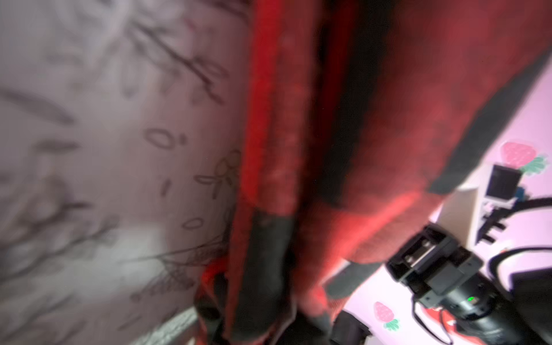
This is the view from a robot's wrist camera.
<question>Tell me which of point 132,220 and point 423,281 is more distant from the lens.</question>
<answer>The more distant is point 423,281.</answer>
<question>Tell me which of point 139,132 and point 480,259 is more distant from the lens.</question>
<answer>The more distant is point 480,259.</answer>
<question>Tell me which of point 433,250 and point 305,308 is more distant from the lens.</question>
<answer>The more distant is point 433,250.</answer>
<question>what is distance of point 449,245 to the camera
Give it in millimetres.</question>
<answer>The camera is 177 mm from point 449,245.</answer>
<question>For the log: distance between point 449,245 and point 132,220 (millimetres)?</question>
<answer>I'd say 243 mm.</answer>
<question>What's the 3D distance point 139,132 to point 480,259 (millimetres)?</question>
<answer>~258 mm</answer>
